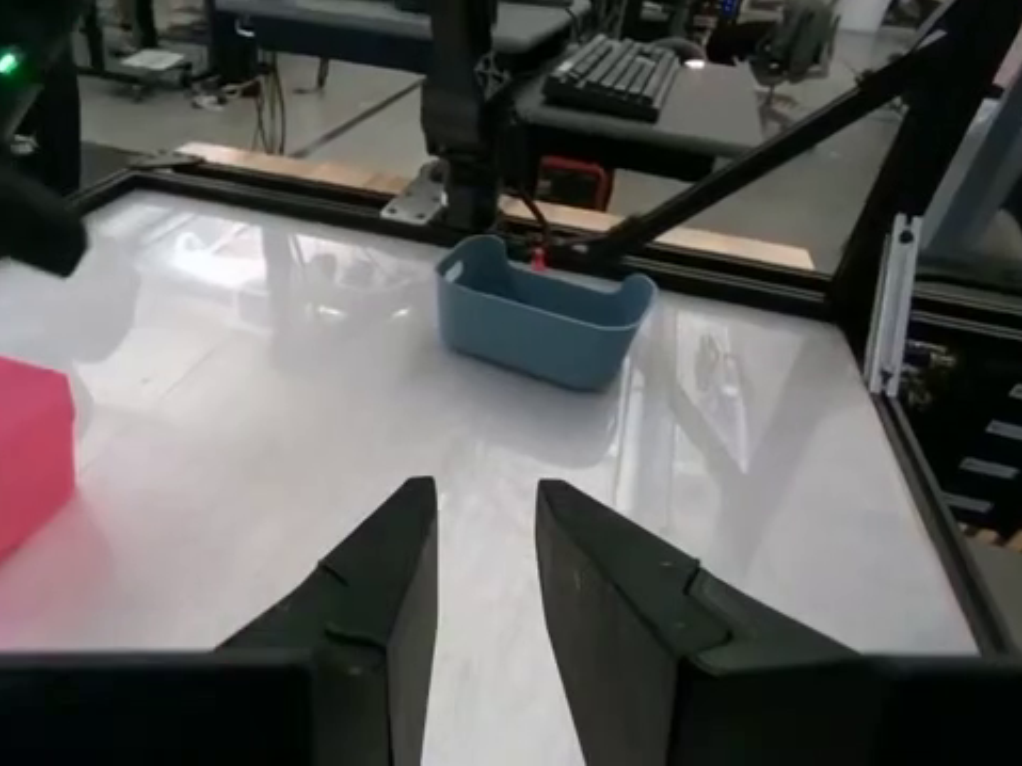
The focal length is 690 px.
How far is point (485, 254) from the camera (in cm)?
56.5
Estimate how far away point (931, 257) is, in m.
2.886
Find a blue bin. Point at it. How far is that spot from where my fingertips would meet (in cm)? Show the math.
Where the fingertips would meet: pixel (490, 509), depth ~ 11.0 cm
Blue bin: pixel (545, 314), depth ~ 46.6 cm
Forward = object depth - fingertip depth = 46.6 - 11.0 = 35.6 cm
Right of the fingertips ~ 7.0 cm
Down from the fingertips ~ -6.9 cm
Total distance = sqrt(forward**2 + right**2 + down**2) = sqrt(35.6**2 + 7.0**2 + (-6.9)**2) = 36.9 cm
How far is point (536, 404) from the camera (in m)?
0.482
